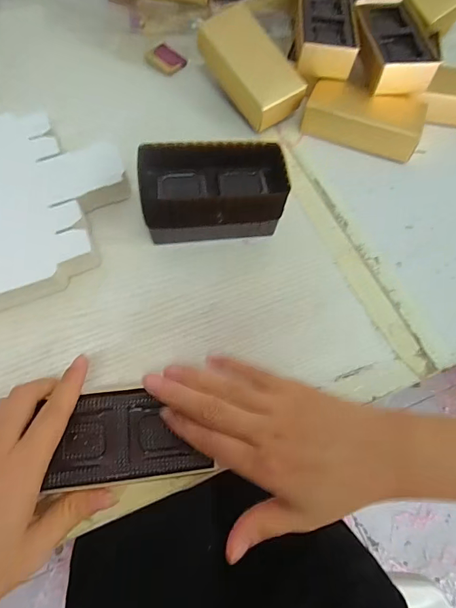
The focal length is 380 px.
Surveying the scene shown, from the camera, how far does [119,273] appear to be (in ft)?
1.050

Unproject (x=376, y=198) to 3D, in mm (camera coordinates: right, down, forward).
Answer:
(142, -101, 368)

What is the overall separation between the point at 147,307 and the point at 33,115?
23.0cm

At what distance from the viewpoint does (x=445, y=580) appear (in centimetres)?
84.0

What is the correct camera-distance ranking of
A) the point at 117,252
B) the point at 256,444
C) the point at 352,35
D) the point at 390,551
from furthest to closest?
the point at 390,551, the point at 352,35, the point at 117,252, the point at 256,444

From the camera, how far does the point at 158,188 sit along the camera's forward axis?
304 mm

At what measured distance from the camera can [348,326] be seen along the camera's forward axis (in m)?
0.308

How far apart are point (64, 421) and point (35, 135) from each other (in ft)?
0.886

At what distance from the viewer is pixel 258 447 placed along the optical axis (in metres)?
0.218

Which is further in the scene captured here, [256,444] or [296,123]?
[296,123]

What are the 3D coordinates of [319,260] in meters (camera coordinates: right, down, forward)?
(0.079, -0.037, 0.333)

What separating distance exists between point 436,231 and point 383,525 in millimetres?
804

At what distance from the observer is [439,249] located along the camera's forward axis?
0.345 meters

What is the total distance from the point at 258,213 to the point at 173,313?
10.5cm

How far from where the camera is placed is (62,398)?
0.766 ft

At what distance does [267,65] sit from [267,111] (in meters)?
0.046

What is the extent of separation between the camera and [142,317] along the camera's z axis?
305 mm

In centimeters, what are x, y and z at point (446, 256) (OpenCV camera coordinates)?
(19.3, -4.2, 34.1)

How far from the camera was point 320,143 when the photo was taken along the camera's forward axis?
15.73 inches

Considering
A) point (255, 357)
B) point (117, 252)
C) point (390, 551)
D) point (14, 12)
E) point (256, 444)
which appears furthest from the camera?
point (390, 551)

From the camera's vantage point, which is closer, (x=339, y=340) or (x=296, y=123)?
(x=339, y=340)

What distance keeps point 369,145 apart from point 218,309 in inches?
9.36

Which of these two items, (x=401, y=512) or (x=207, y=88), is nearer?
(x=207, y=88)
